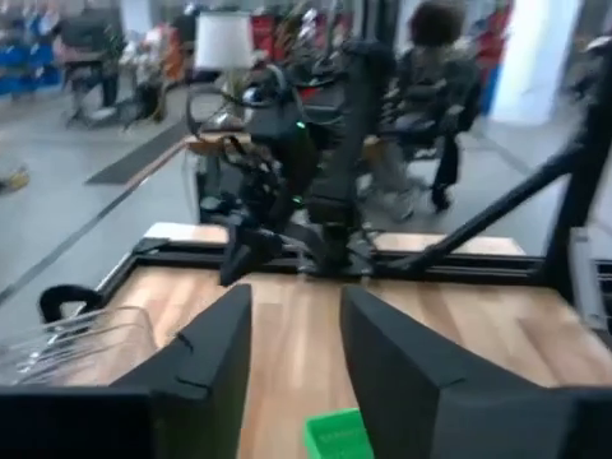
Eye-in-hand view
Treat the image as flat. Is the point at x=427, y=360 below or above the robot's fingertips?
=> Below
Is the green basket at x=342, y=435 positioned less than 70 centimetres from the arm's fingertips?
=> Yep
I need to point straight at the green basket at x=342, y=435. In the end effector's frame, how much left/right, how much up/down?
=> Right by 6.3 centimetres and down by 25.5 centimetres
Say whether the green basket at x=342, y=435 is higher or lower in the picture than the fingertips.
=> Lower
